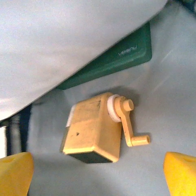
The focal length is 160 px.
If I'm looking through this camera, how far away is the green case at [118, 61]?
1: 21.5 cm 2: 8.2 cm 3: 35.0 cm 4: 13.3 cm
1
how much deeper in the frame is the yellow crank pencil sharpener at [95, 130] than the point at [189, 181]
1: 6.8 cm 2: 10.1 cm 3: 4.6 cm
2
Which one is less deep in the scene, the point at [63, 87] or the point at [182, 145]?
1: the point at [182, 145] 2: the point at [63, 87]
1
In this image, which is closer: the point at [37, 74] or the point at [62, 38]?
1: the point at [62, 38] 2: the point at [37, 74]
1
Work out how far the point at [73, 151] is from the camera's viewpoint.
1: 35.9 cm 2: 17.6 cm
2
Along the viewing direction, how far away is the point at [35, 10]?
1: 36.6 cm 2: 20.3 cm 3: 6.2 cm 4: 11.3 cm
4
